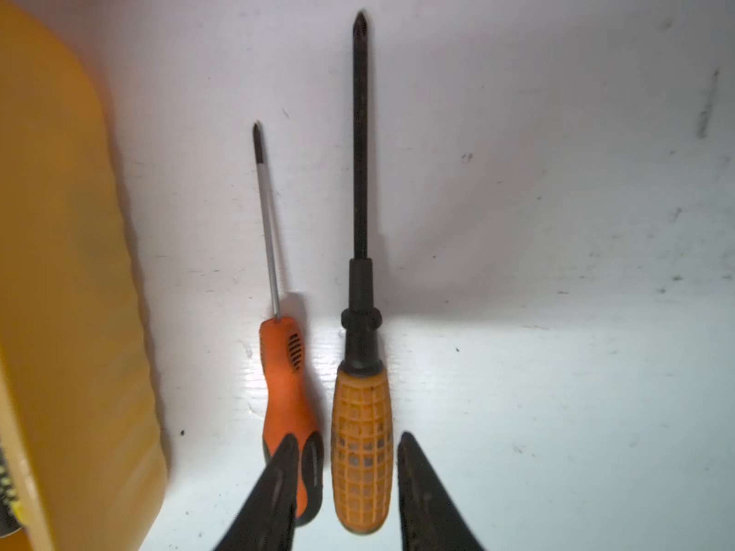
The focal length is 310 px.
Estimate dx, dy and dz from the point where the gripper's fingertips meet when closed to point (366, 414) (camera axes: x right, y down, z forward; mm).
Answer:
(6, 0, 25)

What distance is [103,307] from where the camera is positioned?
0.103 meters

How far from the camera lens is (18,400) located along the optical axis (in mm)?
71

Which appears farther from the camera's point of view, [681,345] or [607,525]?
[607,525]

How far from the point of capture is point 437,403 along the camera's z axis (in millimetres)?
144

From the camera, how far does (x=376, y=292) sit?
0.132 metres

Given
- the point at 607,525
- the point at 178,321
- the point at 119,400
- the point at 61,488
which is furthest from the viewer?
the point at 607,525

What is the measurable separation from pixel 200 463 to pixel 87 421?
73 millimetres

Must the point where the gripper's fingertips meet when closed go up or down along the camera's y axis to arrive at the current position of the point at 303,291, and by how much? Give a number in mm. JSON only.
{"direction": "up", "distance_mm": 44}

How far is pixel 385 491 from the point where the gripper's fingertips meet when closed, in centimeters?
4.8

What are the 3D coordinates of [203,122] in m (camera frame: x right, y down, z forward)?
(-0.064, -0.055, 0.115)

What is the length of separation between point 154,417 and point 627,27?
232 millimetres

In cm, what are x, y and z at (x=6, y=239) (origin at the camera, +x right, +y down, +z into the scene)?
(-9.1, -0.8, 7.0)

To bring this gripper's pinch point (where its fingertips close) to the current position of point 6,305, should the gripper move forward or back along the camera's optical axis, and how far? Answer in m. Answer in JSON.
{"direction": "back", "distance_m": 0.026}

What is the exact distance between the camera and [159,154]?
0.117 m

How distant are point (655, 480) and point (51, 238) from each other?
0.843 feet

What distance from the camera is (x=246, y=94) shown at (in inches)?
4.45

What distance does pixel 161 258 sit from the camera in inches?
4.95

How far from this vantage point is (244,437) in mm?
147

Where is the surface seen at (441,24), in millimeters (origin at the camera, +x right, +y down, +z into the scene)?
(26, -83, 111)

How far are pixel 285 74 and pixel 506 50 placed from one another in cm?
8.0

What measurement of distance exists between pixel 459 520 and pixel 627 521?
0.156 metres

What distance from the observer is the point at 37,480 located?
0.247 feet

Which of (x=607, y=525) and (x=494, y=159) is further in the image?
(x=607, y=525)

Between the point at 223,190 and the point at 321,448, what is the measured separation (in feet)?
0.362

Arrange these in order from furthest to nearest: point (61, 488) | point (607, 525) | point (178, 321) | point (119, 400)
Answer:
point (607, 525)
point (178, 321)
point (119, 400)
point (61, 488)

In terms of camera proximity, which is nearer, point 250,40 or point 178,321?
point 250,40
